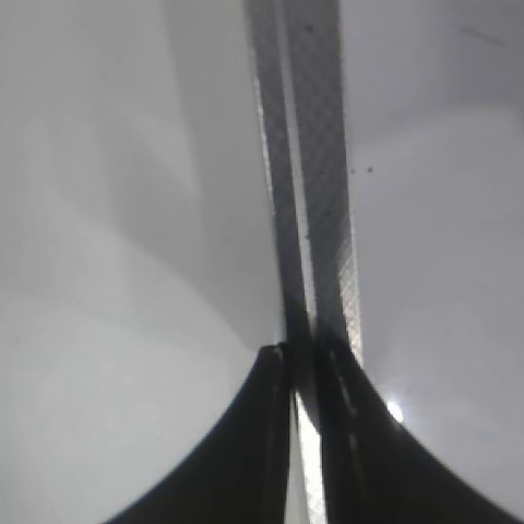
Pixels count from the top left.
Distance, please: fingertips to the frame strip @ <323, 164>.
approximately 53 millimetres
